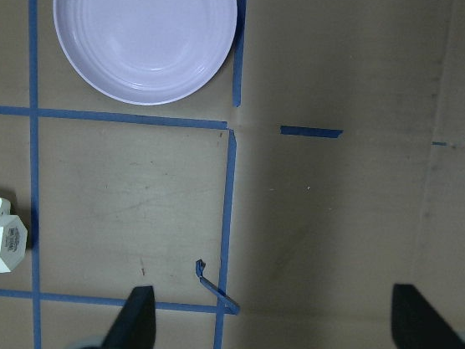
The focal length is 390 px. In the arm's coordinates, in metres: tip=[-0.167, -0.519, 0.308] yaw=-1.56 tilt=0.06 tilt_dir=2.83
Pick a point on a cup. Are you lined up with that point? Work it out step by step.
Cup: pixel (1, 231)
Going straight down, the gripper lands at: (260, 155)
Offset right in the image ≈ -0.291 m
Offset up in the image ≈ -0.076 m
Image right, in the arm's axes = (cos(yaw), sin(yaw)) = (cos(-1.56), sin(-1.56)) = (0.011, -1.000)
Image up, in the arm's axes = (-sin(yaw), cos(yaw)) = (1.000, 0.011)
Move = offset right × image right + offset up × image up = -0.291 × (0.011, -1.000) + (-0.076) × (1.000, 0.011) = (-0.079, 0.290) m
Goal = tip + move = (-0.167, -0.519) + (-0.079, 0.290) = (-0.246, -0.229) m
Length of the move = √((-0.079)² + 0.290²) = 0.301 m
Lined up (within 0.02 m)? 0.301 ≥ 0.02, so no
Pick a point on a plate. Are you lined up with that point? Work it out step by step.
Plate: pixel (145, 16)
Going straight down, the gripper lands at: (260, 155)
Offset right in the image ≈ -0.130 m
Offset up in the image ≈ 0.162 m
Image right, in the arm's axes = (cos(yaw), sin(yaw)) = (cos(-1.56), sin(-1.56)) = (0.011, -1.000)
Image up, in the arm's axes = (-sin(yaw), cos(yaw)) = (1.000, 0.011)
Move = offset right × image right + offset up × image up = -0.130 × (0.011, -1.000) + 0.162 × (1.000, 0.011) = (0.161, 0.132) m
Goal = tip + move = (-0.167, -0.519) + (0.161, 0.132) = (-0.006, -0.387) m
Length of the move = √(0.161² + 0.132²) = 0.208 m
Lined up (within 0.02 m)? 0.208 ≥ 0.02, so no
